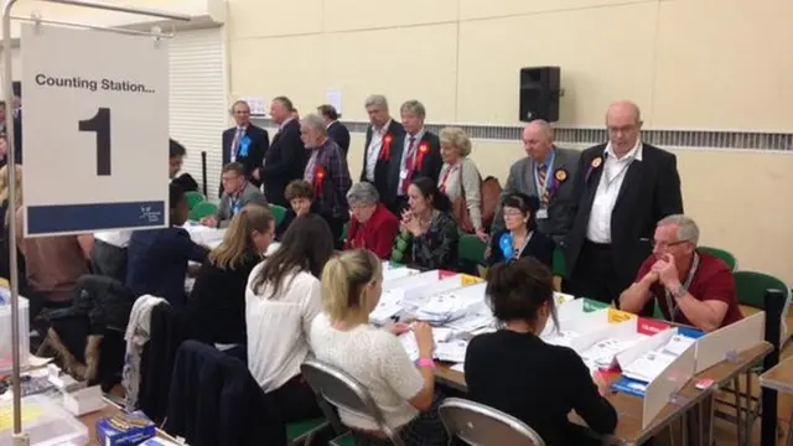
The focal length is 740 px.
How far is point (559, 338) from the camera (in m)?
2.869
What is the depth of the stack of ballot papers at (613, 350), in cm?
270.5
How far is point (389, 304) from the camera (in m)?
3.244
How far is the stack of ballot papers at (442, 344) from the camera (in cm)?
281.1
